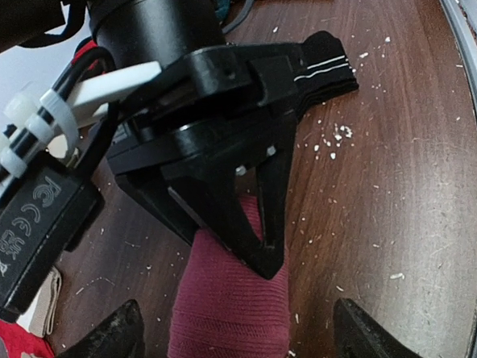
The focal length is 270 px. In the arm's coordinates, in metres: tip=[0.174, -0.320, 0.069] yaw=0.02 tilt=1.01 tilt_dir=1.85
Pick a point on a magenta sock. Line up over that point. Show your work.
Magenta sock: pixel (230, 312)
Spot straight below the gripper: (253, 316)
Offset right in the image ≈ -0.009 m
Offset up in the image ≈ 0.002 m
Image right, in the arm's axes = (cos(yaw), sin(yaw)) = (cos(0.02), sin(0.02)) = (1.000, 0.020)
Image up, in the arm's axes = (-sin(yaw), cos(yaw)) = (-0.020, 1.000)
Move = offset right * image right + offset up * image up = -0.009 * (1.000, 0.020) + 0.002 * (-0.020, 1.000) = (-0.009, 0.002) m
Goal = tip + move = (0.174, -0.320) + (-0.009, 0.002) = (0.165, -0.318) m
Length of the move = sqrt((-0.009)^2 + 0.002^2) = 0.009 m
Lined up before the move (within 0.02 m)? 0.009 < 0.02, so yes
